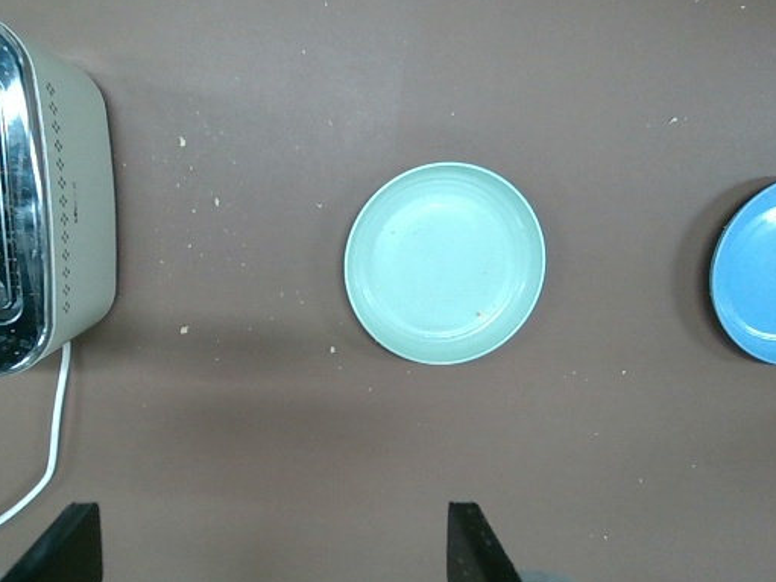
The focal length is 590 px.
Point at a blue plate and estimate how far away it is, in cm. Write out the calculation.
Pixel: (757, 271)
Opposite edges: (751, 196), (751, 356)
Size in the image = 356 - 196 = 160 px
Physical size: about 16.3 cm
Distance from the camera = focal length * physical size / size in the image = 590 * 16.3 / 160 = 60.1 cm
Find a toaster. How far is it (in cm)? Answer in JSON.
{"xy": [66, 195], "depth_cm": 43.3}
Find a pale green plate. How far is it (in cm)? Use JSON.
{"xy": [445, 263], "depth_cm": 58.5}
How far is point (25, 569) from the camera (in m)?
0.117
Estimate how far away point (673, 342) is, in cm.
61.6
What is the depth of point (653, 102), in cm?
57.5
